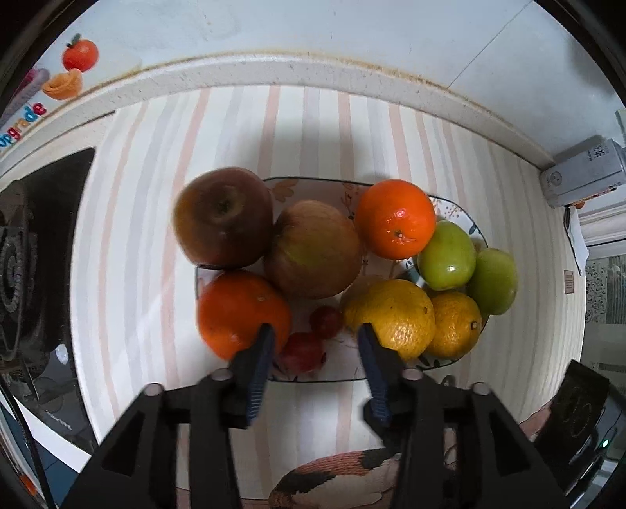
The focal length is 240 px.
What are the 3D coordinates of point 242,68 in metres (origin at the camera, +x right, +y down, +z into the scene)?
(-0.078, -0.215, 0.186)

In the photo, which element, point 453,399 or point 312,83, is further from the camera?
point 312,83

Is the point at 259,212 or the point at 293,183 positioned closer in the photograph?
the point at 259,212

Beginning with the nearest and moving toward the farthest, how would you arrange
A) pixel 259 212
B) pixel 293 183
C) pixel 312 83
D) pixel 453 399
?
pixel 453 399, pixel 259 212, pixel 293 183, pixel 312 83

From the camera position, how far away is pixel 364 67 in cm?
19.3

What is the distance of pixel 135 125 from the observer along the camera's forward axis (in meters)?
0.19

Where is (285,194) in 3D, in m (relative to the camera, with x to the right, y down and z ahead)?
(-0.024, -0.059, 0.188)

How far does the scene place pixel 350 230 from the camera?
15.1 centimetres

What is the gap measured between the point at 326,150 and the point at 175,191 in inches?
6.02

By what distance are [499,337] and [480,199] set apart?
7.14 inches

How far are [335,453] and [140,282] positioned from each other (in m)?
0.26

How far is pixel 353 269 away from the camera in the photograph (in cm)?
15.9

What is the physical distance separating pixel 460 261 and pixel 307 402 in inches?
7.09

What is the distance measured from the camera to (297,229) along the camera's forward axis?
0.450 feet

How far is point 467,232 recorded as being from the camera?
0.21 m

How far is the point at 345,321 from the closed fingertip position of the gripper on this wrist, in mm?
57

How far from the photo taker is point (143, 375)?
171 millimetres

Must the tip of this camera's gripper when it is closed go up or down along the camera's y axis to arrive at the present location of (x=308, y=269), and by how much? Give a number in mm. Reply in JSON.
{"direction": "up", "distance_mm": 33}

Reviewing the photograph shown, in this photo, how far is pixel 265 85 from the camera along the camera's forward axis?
8.52 inches

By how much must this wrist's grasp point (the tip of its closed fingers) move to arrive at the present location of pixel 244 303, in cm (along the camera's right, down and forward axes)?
(-4.0, -1.3, 0.3)

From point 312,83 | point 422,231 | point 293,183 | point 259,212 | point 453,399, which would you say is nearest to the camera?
point 453,399

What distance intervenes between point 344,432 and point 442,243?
0.20 meters

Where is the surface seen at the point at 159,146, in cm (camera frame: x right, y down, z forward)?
(-16.6, -12.8, 19.3)

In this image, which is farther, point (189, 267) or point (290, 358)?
point (189, 267)

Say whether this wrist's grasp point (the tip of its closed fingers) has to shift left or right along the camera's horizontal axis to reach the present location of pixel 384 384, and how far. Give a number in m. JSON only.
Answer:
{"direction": "right", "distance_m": 0.025}

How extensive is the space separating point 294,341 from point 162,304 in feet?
0.41

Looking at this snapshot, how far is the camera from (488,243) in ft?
0.80
